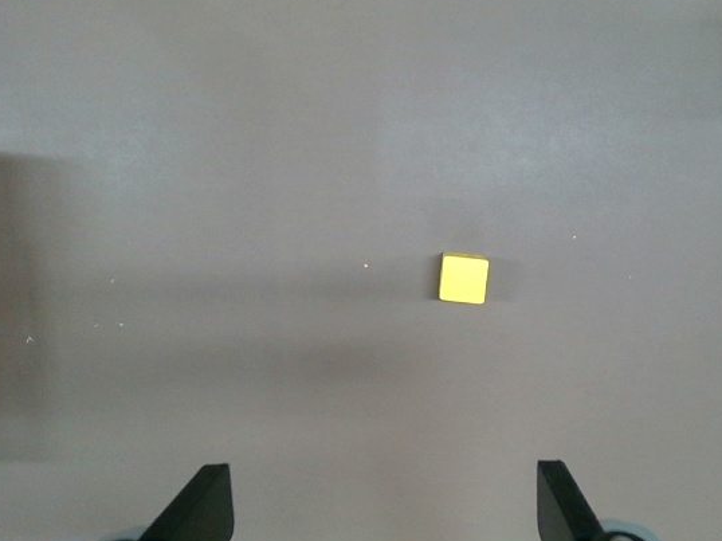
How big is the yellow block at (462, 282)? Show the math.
True span ≈ 5.1 cm
Edge pixels: (461, 301), (466, 254)
Apparent span = √((466 - 461)² + (301 - 254)²) = 47 px
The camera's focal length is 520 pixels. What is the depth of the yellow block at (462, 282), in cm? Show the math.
Depth = focal length × true span / apparent span = 520 × 5.1 / 47 = 56.4 cm
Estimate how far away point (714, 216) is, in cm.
59.2
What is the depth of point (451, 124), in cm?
58.7
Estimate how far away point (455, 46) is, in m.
0.573
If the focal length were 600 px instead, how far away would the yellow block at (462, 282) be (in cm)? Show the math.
Depth = focal length × true span / apparent span = 600 × 5.1 / 47 = 65.1 cm
